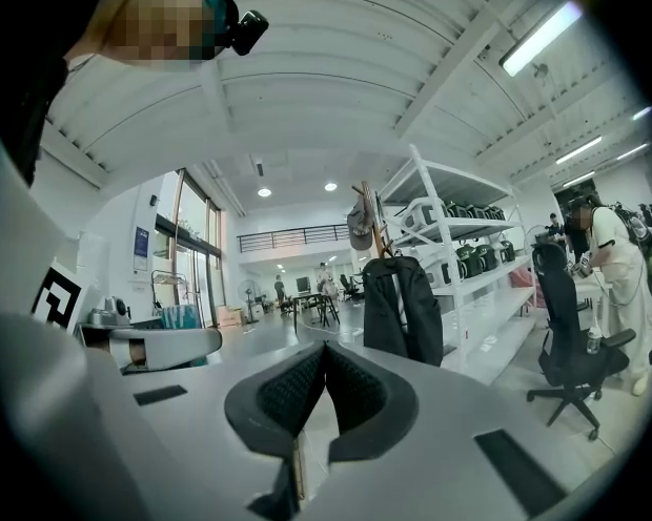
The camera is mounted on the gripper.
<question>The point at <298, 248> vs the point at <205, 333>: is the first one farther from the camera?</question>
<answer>Yes</answer>
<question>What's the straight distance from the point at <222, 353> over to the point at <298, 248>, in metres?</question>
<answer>Around 4.27 meters</answer>
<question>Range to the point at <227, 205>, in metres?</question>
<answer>Around 5.31 meters</answer>
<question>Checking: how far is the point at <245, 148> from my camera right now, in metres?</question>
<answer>Around 1.29 meters</answer>
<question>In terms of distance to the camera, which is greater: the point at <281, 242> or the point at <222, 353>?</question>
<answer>The point at <281, 242></answer>
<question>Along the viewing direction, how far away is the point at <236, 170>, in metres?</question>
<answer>Around 4.08 meters</answer>
